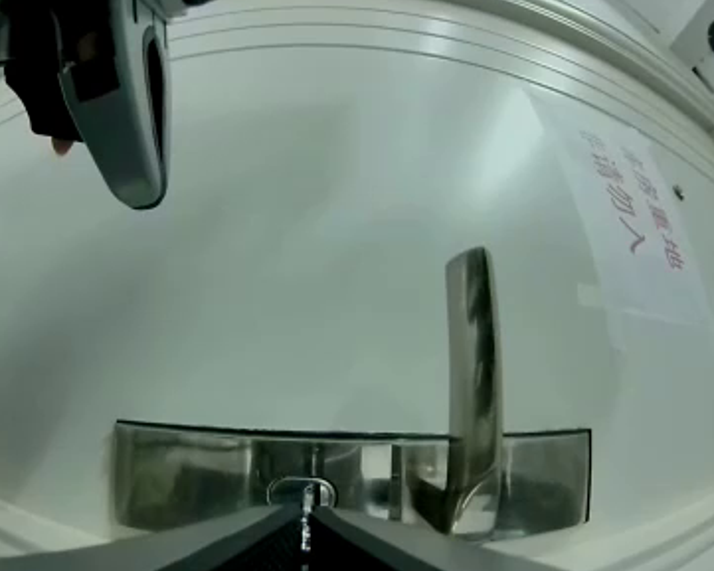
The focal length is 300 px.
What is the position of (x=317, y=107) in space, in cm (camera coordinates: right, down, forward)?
(-3.3, -16.8, 27.1)

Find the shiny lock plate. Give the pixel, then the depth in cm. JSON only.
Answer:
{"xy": [186, 471], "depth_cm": 13.0}

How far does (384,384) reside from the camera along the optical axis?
0.173 metres

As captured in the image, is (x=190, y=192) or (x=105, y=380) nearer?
(x=105, y=380)

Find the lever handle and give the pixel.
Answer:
(469, 376)

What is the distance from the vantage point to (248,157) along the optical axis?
236 mm

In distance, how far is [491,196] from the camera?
0.815 ft

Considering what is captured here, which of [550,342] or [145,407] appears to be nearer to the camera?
[145,407]

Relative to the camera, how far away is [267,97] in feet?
0.899

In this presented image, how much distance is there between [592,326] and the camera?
0.212m

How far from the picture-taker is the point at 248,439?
0.144m

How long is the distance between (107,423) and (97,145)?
162mm

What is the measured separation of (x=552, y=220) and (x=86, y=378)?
1.276 ft

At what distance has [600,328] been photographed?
212mm

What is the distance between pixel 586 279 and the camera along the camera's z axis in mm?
230

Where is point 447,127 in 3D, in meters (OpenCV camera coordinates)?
(0.087, -0.153, 0.279)

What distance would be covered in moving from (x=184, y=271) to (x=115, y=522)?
175 millimetres

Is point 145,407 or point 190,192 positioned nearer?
point 145,407

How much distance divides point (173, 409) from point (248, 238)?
126 mm
